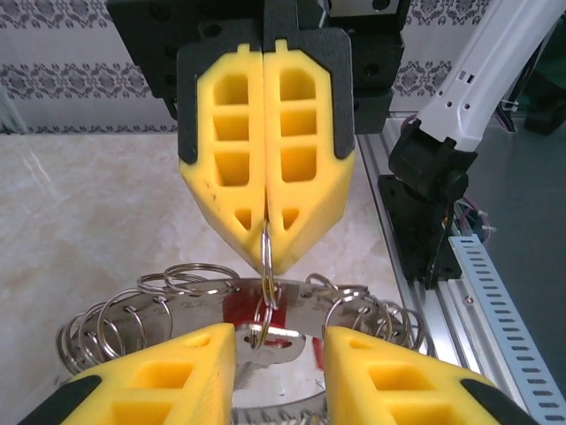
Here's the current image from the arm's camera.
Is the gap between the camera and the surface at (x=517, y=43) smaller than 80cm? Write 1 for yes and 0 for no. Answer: 1
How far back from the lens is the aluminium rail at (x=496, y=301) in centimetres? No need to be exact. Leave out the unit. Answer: 41
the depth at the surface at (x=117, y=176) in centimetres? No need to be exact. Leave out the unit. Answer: 59
